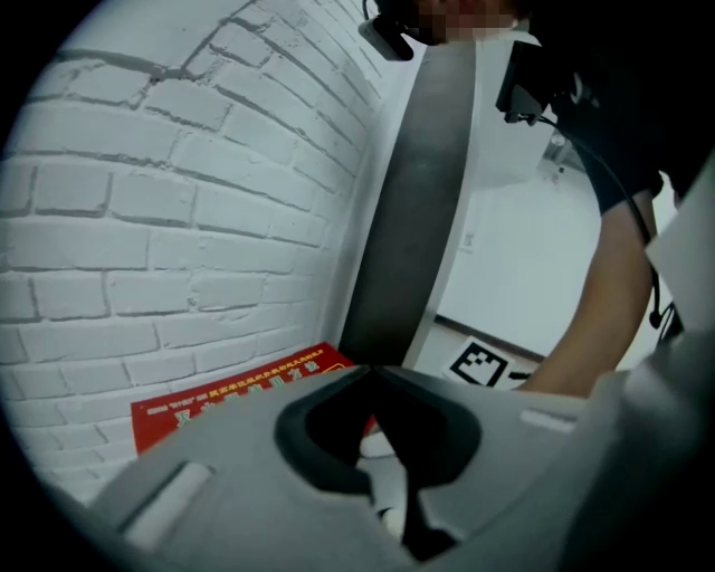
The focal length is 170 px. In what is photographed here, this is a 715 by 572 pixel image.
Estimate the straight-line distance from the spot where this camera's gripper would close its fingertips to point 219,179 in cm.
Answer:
29.1

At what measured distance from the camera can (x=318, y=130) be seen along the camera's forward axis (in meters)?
0.248

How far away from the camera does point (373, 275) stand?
1.476ft

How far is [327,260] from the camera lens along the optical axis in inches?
16.12

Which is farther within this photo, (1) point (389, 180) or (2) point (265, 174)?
(1) point (389, 180)

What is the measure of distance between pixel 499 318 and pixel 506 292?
0.153 metres

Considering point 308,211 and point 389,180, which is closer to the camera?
point 308,211

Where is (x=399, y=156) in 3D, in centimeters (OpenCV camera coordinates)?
(11.1, -35.7, 40.1)

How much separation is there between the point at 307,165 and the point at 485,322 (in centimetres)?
105.4

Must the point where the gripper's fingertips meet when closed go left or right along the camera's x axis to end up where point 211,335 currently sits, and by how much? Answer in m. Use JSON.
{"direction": "left", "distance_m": 0.259}

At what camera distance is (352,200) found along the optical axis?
15.58 inches

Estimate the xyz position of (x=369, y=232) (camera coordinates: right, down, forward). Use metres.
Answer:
(0.026, -0.141, 0.451)

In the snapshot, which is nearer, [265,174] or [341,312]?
[265,174]

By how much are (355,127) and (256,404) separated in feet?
1.569

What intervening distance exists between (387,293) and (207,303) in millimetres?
385

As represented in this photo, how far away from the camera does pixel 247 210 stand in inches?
8.75

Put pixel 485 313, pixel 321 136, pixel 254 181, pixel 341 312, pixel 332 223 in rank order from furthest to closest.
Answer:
pixel 485 313, pixel 341 312, pixel 332 223, pixel 321 136, pixel 254 181

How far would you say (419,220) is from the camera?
15.41 inches

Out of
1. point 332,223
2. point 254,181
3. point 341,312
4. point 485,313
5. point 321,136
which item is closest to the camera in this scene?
point 254,181

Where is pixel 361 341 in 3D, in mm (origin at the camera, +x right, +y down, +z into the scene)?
(5, 168, 478)

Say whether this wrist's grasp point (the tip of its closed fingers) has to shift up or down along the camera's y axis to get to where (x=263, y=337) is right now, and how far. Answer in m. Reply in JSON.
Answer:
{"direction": "down", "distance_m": 0.061}

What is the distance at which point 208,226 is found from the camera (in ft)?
0.604

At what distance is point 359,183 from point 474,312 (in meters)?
0.894

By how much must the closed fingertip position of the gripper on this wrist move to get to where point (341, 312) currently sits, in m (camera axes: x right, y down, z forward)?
(-0.061, 0.029, 0.375)

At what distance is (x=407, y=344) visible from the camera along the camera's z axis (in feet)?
1.362

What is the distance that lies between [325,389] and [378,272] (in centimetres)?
38.5

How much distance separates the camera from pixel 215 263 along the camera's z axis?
208mm
